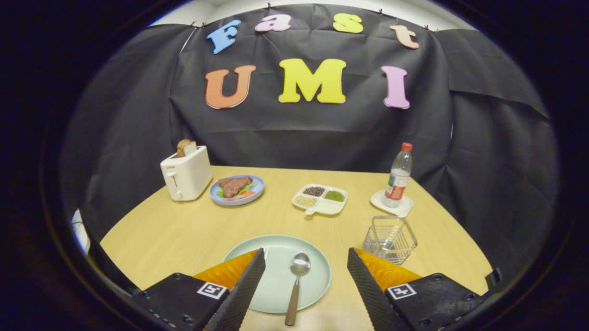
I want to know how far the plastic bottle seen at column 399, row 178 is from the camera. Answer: 414 mm
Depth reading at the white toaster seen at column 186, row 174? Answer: 446 mm
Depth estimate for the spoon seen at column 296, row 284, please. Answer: 214 mm
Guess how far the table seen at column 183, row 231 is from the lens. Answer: 335 mm
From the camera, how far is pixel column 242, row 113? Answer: 843 mm
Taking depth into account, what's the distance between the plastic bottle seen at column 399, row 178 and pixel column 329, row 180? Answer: 305 mm
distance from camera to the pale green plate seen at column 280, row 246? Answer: 305 mm
